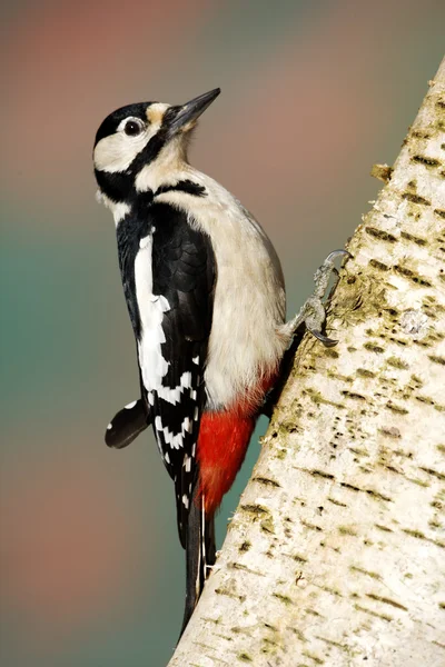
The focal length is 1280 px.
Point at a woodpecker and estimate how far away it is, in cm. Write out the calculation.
Pixel: (191, 310)
Edge pixels: (165, 106), (183, 630)
Size in pixels = √((183 − 165)² + (630 − 106)²) = 524 px
Real size ≈ 21.0 cm
Depth = focal length × real size ÷ size in pixels = 1280 × 21.0 ÷ 524 = 51.3 cm
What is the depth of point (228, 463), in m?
0.519
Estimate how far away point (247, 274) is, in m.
0.501
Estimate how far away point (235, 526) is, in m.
0.418
